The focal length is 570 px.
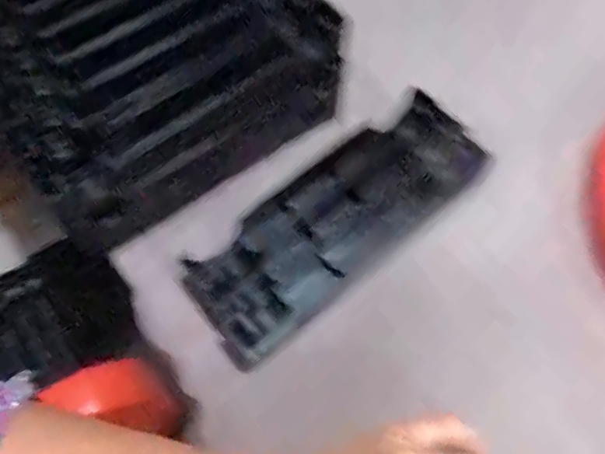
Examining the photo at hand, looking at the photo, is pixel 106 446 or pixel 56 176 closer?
pixel 106 446

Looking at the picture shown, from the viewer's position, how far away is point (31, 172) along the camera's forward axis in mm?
983

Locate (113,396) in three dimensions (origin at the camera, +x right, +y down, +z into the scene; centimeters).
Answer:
(-11.7, 10.5, 35.3)

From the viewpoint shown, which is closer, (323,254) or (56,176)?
(323,254)

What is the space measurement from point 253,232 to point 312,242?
3.7cm

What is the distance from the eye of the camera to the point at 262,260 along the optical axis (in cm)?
34.5

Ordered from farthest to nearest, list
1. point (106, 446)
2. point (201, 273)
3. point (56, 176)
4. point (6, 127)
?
1. point (56, 176)
2. point (6, 127)
3. point (201, 273)
4. point (106, 446)

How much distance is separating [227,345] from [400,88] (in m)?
0.222

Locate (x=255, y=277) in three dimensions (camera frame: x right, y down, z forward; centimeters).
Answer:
(-2.8, 3.1, 34.2)

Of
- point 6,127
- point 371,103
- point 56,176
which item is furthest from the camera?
point 56,176

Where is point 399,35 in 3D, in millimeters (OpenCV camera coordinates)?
(77, -152, 453)

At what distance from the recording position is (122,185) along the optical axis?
1.114 m

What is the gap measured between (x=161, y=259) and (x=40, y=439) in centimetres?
11.9

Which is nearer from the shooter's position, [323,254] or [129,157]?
[323,254]

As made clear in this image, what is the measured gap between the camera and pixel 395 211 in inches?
14.31

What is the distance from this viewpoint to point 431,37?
0.463 metres

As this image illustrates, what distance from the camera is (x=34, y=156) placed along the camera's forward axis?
37.70 inches

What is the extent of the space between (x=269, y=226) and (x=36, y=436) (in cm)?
16.6

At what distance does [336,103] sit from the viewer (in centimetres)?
38.7

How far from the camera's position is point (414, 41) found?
455mm

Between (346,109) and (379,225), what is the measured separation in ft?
0.287

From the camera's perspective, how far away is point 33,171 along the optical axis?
3.223ft

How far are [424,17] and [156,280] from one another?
0.312 metres
